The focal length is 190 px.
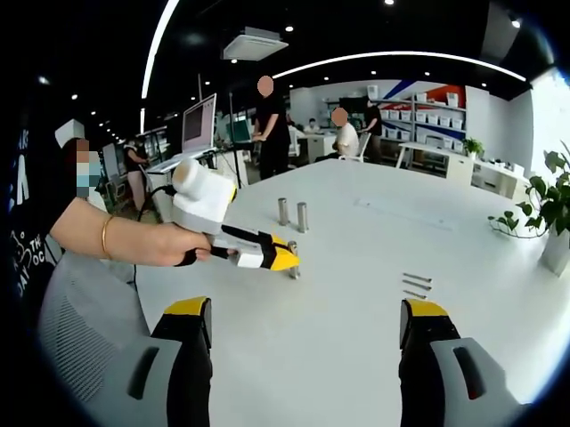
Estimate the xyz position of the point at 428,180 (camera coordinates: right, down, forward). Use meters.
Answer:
(0.636, -0.182, 0.737)

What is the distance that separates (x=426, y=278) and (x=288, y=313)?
230mm

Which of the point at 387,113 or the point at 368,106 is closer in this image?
the point at 368,106

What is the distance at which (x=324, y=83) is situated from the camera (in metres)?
4.840

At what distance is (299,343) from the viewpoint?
18.9cm

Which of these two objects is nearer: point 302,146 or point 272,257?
point 272,257

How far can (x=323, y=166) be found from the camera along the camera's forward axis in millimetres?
991

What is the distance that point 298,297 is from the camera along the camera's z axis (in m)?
0.255

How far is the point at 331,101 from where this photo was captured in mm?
5109

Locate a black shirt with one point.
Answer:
(20, 239)

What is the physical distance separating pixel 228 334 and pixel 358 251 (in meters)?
0.264

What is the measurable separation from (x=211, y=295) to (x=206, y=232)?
0.430ft

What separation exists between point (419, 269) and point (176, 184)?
0.374 metres

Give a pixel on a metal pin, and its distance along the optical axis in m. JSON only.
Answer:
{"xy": [294, 272], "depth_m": 0.286}

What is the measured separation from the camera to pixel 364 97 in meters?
3.274

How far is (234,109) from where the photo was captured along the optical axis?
179.7cm

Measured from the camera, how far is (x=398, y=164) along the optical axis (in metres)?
2.681

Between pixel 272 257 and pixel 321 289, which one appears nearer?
pixel 272 257

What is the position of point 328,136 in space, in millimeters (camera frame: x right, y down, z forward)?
(618, -1613, 3465)
